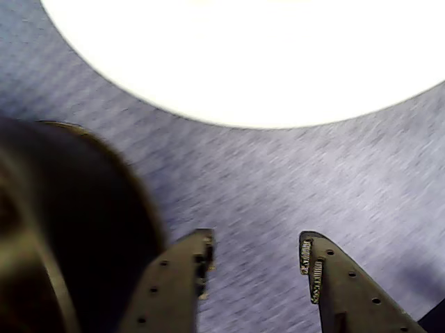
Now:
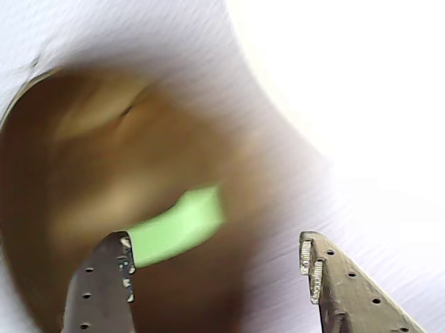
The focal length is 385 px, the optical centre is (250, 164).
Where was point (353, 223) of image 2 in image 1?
[329, 107]
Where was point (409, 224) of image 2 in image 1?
[402, 85]
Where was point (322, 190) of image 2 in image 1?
[274, 81]
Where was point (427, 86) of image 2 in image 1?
out of view
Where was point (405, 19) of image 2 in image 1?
out of view
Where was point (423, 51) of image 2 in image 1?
out of view
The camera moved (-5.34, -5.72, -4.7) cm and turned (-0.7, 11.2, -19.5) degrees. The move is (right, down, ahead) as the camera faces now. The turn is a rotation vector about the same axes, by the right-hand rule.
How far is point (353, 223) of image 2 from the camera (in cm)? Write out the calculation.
Same point in image 1: (329, 107)
Lens distortion: too large to triangulate
Depth by eye: about 22.6 cm
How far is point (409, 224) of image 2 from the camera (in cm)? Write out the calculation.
Same point in image 1: (402, 85)
Lens distortion: too large to triangulate
Depth by eye: about 22.2 cm
